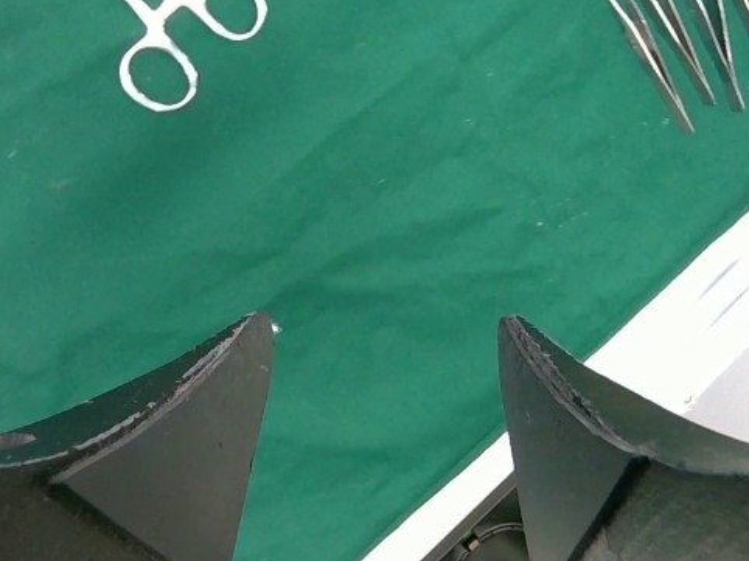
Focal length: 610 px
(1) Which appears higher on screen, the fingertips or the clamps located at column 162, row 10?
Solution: the clamps located at column 162, row 10
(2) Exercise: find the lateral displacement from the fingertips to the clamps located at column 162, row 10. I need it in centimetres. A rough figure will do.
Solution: left 10
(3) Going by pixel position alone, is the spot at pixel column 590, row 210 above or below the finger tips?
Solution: above
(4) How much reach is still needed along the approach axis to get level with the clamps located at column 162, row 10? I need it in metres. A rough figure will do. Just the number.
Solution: 0.16
